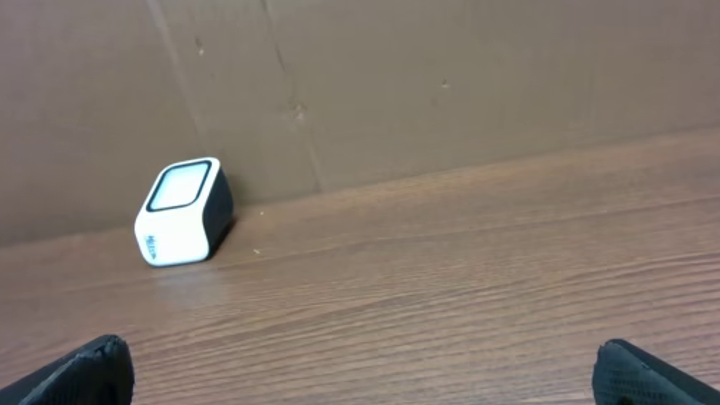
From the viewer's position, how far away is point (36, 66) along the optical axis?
2.063 feet

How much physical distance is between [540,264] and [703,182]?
208 mm

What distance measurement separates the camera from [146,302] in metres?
0.506

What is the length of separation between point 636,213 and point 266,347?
36.1 centimetres

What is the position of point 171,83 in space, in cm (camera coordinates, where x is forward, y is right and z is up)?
(61.6, -24.9, 15.7)

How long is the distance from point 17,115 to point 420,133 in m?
0.571

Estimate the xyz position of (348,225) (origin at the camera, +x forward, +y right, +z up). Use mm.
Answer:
(553, -13, -27)

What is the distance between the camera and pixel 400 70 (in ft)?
1.870

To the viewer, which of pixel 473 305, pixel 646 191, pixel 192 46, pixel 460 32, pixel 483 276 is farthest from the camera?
pixel 192 46

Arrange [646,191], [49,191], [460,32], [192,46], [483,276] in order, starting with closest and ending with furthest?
[483,276], [646,191], [460,32], [192,46], [49,191]

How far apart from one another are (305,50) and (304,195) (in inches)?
7.90

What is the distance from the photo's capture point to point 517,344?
33.1 cm

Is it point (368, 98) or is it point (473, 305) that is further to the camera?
point (368, 98)

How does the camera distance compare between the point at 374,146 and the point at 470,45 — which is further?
the point at 374,146

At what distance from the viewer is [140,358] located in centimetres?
42.2

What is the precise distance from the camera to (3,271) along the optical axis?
68.0 centimetres

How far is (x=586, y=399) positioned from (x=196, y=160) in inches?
20.30

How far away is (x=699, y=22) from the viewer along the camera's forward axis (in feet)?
1.643

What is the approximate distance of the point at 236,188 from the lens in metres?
0.678

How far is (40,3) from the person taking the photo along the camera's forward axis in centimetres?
58.6

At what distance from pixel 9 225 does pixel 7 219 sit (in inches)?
0.41

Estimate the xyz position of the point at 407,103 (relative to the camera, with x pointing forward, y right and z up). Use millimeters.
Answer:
(588, 61, 126)

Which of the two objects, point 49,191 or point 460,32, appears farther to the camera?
point 49,191
